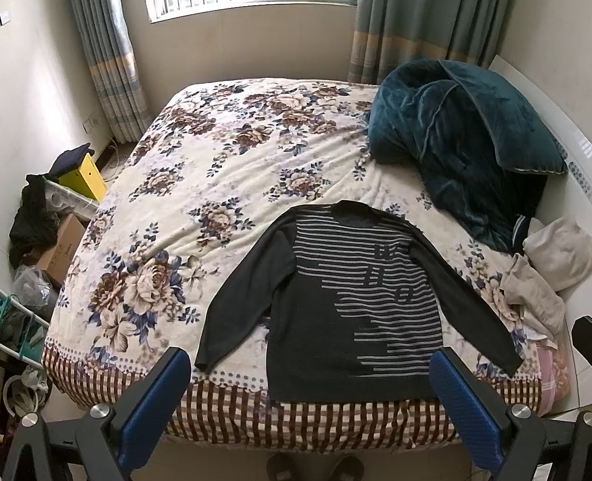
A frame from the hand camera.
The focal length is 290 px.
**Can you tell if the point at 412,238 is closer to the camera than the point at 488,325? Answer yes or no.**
no

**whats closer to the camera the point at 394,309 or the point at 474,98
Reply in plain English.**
The point at 394,309 and the point at 474,98 differ in depth, and the closer of them is the point at 394,309.

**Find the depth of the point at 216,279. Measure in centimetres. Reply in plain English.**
The range from the camera to the point at 216,279 is 83.0 centimeters.

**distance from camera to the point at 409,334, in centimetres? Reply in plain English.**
The point at 409,334 is at a depth of 72.2 centimeters.

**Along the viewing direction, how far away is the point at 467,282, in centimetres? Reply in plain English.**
The range from the camera to the point at 467,282 is 82.5 centimeters.

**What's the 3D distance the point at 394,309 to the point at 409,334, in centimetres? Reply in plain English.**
Going straight from the point at 394,309 to the point at 409,334 covers 8.5 centimeters.

